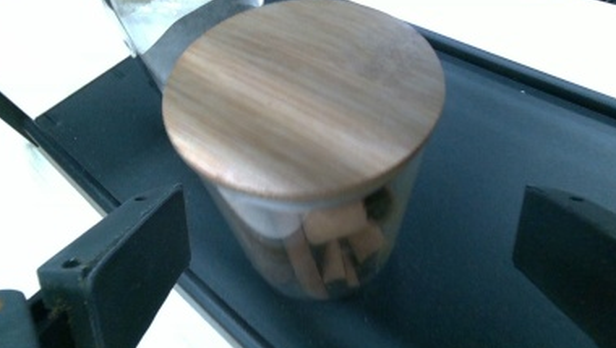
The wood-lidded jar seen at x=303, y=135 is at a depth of 7.6 centimetres.
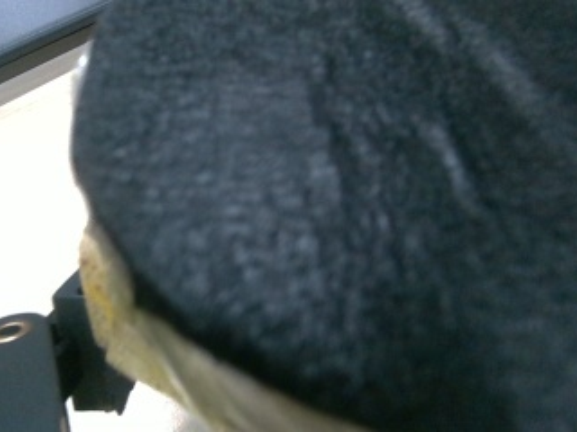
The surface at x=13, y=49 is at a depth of 16.4 centimetres.
